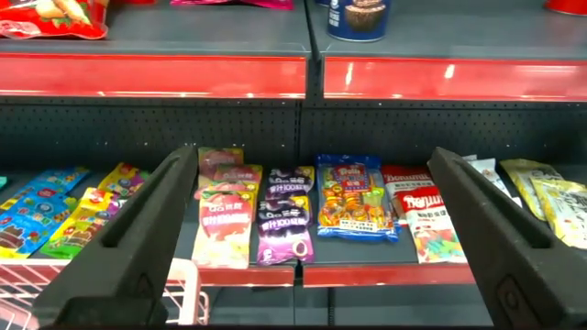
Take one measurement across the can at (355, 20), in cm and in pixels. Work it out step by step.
Actual size ≈ 6.0 cm
Edge pixels: (328, 20), (386, 20)
Apparent size = 386 - 328 = 58 px
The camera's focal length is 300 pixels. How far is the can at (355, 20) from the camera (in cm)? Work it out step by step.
Depth = focal length × actual size / apparent size = 300 × 6.0 / 58 = 31.0 cm
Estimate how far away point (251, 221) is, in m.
0.63
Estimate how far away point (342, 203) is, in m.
0.64
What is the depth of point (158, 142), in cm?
71.9
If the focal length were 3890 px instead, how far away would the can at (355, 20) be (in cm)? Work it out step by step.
Depth = focal length × actual size / apparent size = 3890 × 6.0 / 58 = 402.4 cm
